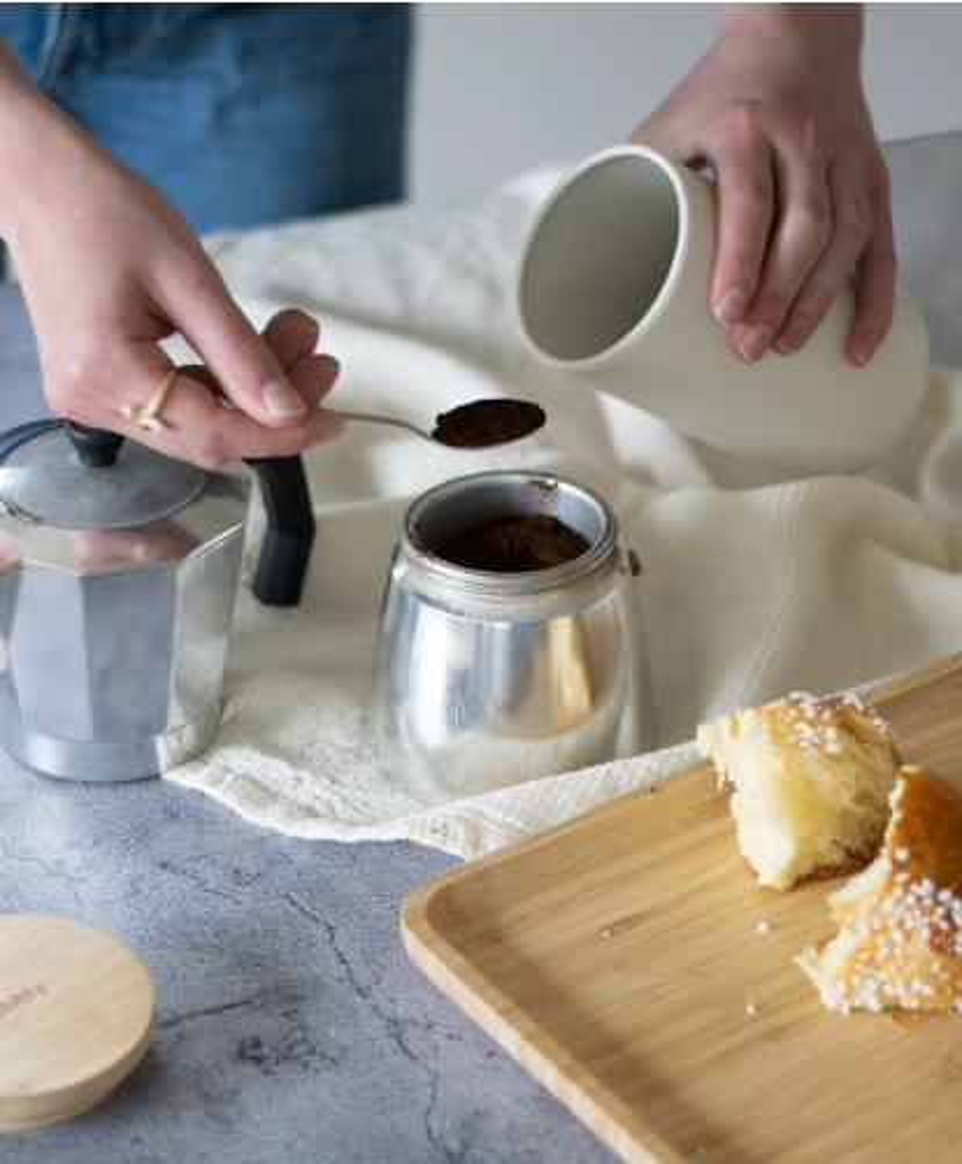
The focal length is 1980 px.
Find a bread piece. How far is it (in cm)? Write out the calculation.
Pixel: (805, 784)
Edges: (774, 702), (840, 872)
Size in the image = √((840 - 774)² + (872 - 702)²) = 182 px
Actual size ≈ 5.2 cm
Depth = focal length · actual size / size in the image = 1980 · 5.2 / 182 = 56.6 cm
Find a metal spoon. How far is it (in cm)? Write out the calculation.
Pixel: (428, 435)
Edges: (335, 410), (528, 435)
Size in the image = √((528 - 335)² + (435 - 410)²) = 195 px
Actual size ≈ 6.2 cm
Depth = focal length · actual size / size in the image = 1980 · 6.2 / 195 = 63.0 cm
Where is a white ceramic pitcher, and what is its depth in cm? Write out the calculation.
Pixel: (675, 338)
Edges: (535, 221), (893, 440)
Size in the image = √((893 - 535)² + (440 - 221)²) = 420 px
Actual size ≈ 14.3 cm
Depth = focal length · actual size / size in the image = 1980 · 14.3 / 420 = 67.4 cm
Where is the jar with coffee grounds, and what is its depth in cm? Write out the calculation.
Pixel: (507, 637)
Edges: (484, 791), (535, 475)
Size in the image = √((535 - 484)² + (791 - 475)²) = 320 px
Actual size ≈ 9.7 cm
Depth = focal length · actual size / size in the image = 1980 · 9.7 / 320 = 60.0 cm
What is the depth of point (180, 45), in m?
0.884
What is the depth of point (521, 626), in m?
0.582
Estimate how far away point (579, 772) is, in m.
0.604
